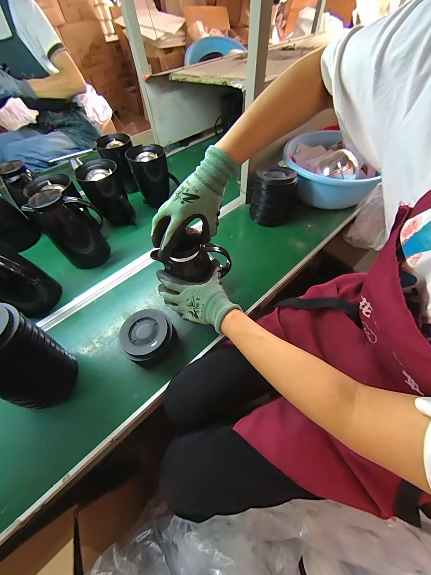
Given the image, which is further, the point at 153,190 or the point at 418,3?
the point at 153,190

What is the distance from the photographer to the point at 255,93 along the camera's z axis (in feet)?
1.827

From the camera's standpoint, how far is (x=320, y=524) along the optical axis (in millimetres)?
358

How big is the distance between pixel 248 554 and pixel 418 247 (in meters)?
0.574

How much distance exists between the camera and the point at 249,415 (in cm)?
40.7

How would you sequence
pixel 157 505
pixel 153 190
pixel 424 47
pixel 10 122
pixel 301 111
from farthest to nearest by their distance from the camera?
pixel 10 122 → pixel 153 190 → pixel 157 505 → pixel 301 111 → pixel 424 47

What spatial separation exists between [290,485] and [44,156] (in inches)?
60.45

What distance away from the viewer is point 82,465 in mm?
395

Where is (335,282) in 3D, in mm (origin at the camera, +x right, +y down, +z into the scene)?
(268, -12, 460)

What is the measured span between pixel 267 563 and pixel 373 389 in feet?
1.362

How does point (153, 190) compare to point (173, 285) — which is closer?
point (173, 285)

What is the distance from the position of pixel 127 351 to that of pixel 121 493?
0.421m

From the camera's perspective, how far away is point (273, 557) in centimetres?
38.2

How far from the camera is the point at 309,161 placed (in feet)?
2.615

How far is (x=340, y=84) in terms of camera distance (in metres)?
0.276

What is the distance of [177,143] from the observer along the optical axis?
1.075m

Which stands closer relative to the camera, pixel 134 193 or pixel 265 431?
pixel 265 431

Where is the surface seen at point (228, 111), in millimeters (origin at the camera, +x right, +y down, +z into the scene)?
(67, -869, 1019)

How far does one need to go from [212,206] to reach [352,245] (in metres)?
0.693

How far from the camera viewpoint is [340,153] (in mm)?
682

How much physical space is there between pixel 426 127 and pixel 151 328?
1.709ft

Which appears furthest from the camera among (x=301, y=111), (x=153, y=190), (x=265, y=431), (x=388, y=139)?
(x=153, y=190)

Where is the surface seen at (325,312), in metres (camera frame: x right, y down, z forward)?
(0.222, 0.051, 0.418)
